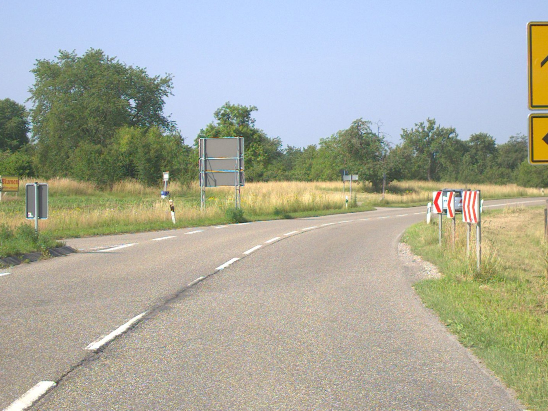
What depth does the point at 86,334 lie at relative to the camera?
13.9m

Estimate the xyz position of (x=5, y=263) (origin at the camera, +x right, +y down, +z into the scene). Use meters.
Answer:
(-4.82, 1.03, 23.82)

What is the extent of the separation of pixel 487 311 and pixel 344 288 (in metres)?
5.36

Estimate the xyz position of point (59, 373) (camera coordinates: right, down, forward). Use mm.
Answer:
(-1765, 1378, 10932)

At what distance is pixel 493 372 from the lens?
11293 millimetres

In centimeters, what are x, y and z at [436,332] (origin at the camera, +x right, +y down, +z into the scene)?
(176, 137, 1442)

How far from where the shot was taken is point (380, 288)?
2120cm

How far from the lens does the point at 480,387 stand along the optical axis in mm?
10426

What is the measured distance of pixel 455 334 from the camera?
46.9ft

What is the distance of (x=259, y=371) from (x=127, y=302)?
7.01 meters

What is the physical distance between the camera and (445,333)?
1442 cm

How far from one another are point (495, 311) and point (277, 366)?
17.9 feet

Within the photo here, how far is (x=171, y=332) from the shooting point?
46.2 ft

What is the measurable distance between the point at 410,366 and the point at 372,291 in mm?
8728

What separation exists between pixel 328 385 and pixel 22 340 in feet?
13.4

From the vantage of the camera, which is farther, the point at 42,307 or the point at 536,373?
the point at 42,307

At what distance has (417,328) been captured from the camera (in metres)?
14.9

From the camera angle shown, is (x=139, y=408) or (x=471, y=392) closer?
(x=139, y=408)

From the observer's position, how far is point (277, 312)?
16760 mm

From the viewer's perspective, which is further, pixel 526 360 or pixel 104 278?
pixel 104 278

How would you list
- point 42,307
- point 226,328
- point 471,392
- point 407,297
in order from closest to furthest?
point 471,392 < point 226,328 < point 42,307 < point 407,297

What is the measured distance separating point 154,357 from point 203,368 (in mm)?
841

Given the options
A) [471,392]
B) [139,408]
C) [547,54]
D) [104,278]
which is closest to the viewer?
[139,408]
